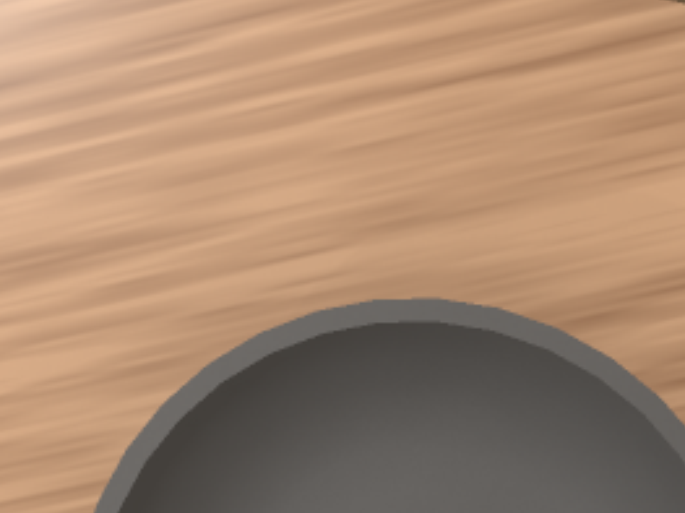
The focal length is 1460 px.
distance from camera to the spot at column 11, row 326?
21.2 cm
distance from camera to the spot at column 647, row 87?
20.7 cm
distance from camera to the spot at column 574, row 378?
19.1 cm
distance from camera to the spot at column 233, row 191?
21.0 cm
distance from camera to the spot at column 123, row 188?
21.1 cm
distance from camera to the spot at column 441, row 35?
20.8 cm
